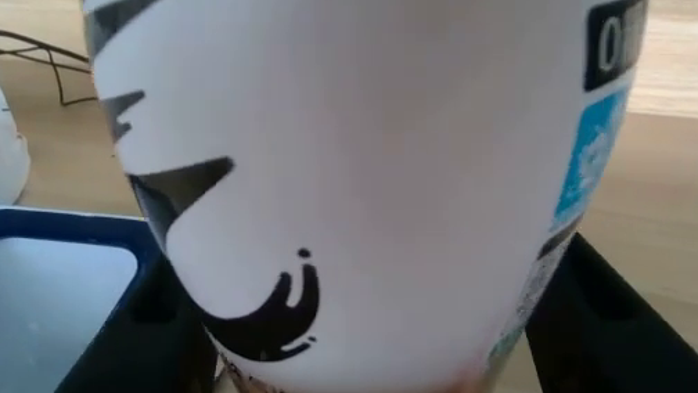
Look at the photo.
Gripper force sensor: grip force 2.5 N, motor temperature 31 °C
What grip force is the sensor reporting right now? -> 2.5 N
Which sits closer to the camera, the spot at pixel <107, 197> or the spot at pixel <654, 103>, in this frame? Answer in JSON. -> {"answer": "spot at pixel <107, 197>"}
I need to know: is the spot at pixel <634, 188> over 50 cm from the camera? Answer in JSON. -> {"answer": false}
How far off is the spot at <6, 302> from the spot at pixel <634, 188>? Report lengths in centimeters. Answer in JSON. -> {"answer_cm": 33.4}
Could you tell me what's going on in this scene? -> A large white container with dark cartoon-like markings and a blue patch on its side fills most of the view, between the black fingers of a gripper. Behind it is a pale wood-look surface. On the left are part of a blue-rimmed object with a pale interior, a thin dark wire and the edge of something white.
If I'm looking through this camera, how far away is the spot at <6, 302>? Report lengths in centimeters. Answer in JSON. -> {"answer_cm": 13.9}
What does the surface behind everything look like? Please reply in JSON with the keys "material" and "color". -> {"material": "wood or wood-look", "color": "light tan"}
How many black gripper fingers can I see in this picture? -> Two
